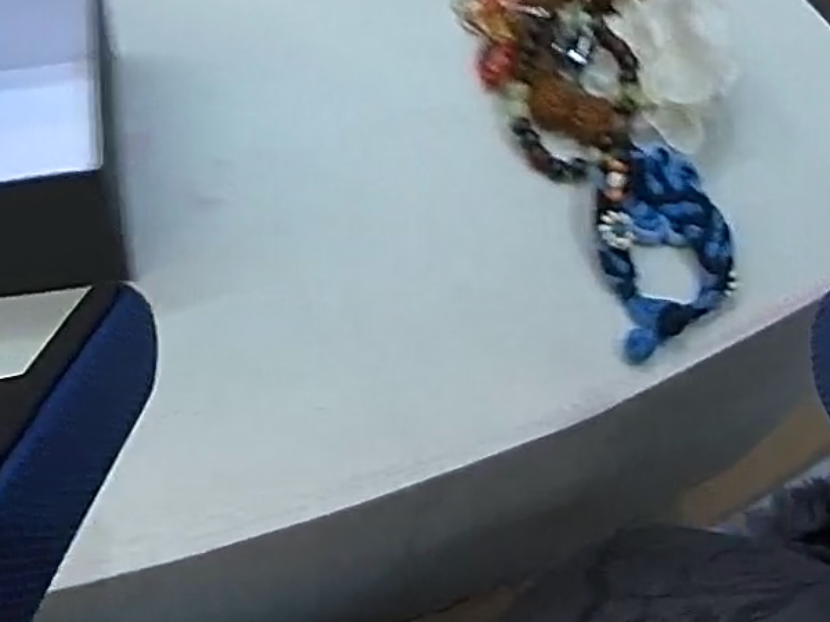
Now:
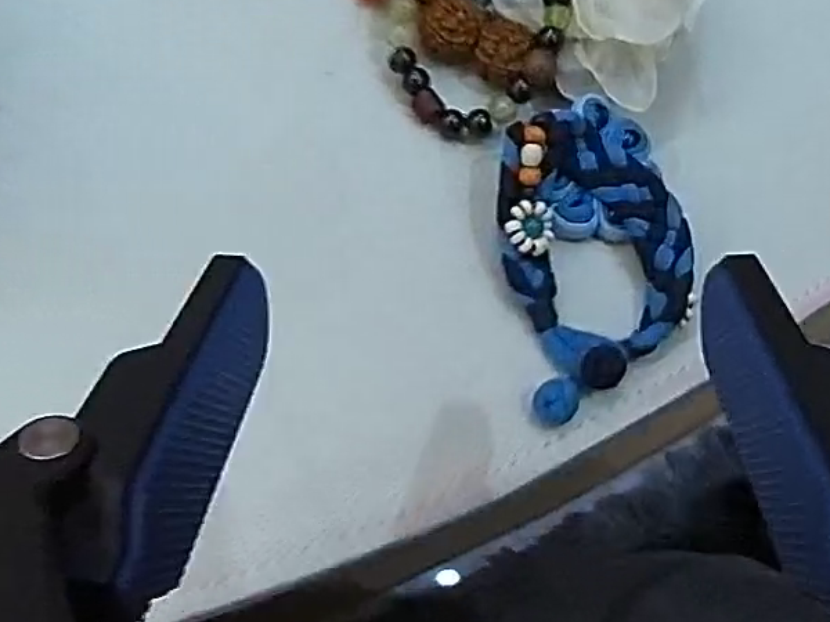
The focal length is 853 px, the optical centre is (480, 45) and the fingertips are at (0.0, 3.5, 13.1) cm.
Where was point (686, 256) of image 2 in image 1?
[727, 247]
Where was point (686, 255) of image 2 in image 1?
[727, 246]
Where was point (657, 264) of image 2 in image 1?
[708, 255]
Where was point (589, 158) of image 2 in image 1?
[657, 185]
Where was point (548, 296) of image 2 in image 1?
[631, 278]
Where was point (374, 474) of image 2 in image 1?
[511, 395]
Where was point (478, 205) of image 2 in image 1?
[578, 219]
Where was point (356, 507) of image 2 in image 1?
[501, 417]
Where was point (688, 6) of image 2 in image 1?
[723, 78]
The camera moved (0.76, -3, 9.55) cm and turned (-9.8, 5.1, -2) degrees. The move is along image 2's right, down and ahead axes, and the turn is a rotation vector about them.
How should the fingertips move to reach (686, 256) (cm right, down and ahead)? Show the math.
Match in image 1: (727, 247)
Lens distortion: small
Without the rotation = (727, 247) rotated by (9.8, -5.1, 2) degrees = (637, 102)
Disparity in y = 102 - 256 = -154 px
Pixels from centre = 102 - 45 = 57 px
Depth = (focal length * move down - pixels from centre * move ahead) / disparity = (853 * (-3) - 57 * 9.55) / (-154) = (-2559 - 544.35) / (-154) = -3103.35 / (-154) = 20.2 cm
Right of the camera ~ 5.1 cm
Down from the camera ~ 5.2 cm
Offset = (right, down, depth) - fingertips = (5.1, 5.2, 20.2) - (0.0, 3.5, 13.1) = (5.1, 1.7, 7.1) cm
Between the fingers? no
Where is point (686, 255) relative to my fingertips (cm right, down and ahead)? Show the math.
Match in image 1: (727, 246)
Lens distortion: small
Without the rotation = (727, 246) rotated by (9.8, -5.1, 2) degrees = (637, 101)
Disparity in y = 101 - 255 = -154 px
Pixels from centre = 101 - 45 = 56 px
Depth = (focal length * move down - pixels from centre * move ahead) / disparity = (853 * (-3) - 56 * 9.55) / (-154) = (-2559 - 534.8) / (-154) = -3093.8 / (-154) = 20.1 cm
Right of the camera ~ 5.1 cm
Down from the camera ~ 5.2 cm
Offset = (right, down, depth) - fingertips = (5.1, 5.2, 20.1) - (0.0, 3.5, 13.1) = (5.1, 1.7, 7.0) cm
Between the fingers? no
